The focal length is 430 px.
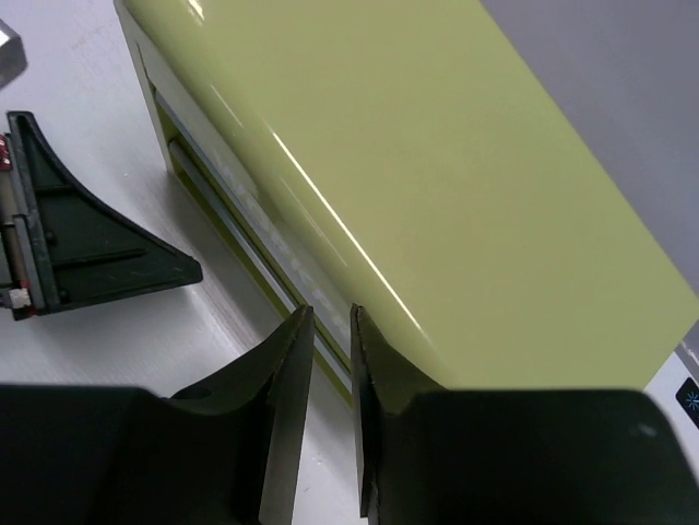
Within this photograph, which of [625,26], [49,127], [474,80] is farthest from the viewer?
[625,26]

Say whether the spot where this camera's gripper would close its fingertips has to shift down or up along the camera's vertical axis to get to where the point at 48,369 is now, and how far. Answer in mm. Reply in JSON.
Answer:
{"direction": "down", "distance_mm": 55}

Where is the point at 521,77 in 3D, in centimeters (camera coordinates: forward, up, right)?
(20.3, 9.2, 8.2)

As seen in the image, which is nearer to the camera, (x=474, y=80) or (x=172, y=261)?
(x=474, y=80)

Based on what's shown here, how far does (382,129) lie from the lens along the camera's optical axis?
0.178 meters

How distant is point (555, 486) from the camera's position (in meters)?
0.029

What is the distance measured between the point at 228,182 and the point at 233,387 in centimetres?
15.2

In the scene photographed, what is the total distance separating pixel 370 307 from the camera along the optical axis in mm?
168

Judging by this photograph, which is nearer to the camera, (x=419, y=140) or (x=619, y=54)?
(x=419, y=140)

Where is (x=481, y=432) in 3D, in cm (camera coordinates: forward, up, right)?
(3.2, -1.2, 1.0)

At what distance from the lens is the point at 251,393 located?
75 millimetres

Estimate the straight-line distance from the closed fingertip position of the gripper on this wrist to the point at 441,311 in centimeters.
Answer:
4.7

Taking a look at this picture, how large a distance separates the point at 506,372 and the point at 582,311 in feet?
0.157

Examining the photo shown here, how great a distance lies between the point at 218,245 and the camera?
0.351 meters

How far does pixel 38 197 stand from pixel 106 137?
0.156 metres

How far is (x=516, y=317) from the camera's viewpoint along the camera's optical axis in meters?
0.177

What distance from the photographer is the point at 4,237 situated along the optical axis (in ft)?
0.665

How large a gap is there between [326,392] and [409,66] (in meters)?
0.256

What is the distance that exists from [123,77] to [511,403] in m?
0.419

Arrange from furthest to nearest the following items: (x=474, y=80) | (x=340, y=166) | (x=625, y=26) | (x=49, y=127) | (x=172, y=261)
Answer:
(x=625, y=26)
(x=49, y=127)
(x=172, y=261)
(x=474, y=80)
(x=340, y=166)

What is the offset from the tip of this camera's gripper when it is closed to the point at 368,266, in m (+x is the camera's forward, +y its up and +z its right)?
(0.018, 0.018, 0.014)

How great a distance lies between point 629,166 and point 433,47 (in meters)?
0.336

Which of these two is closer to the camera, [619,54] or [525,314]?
[525,314]

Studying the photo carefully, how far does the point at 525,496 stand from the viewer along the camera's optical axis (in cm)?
2.9

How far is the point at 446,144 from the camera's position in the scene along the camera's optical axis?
184mm

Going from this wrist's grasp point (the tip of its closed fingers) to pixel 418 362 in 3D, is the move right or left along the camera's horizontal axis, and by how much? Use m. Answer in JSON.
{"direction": "right", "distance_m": 0.033}

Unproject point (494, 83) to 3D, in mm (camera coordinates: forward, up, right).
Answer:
(197, 86, 67)
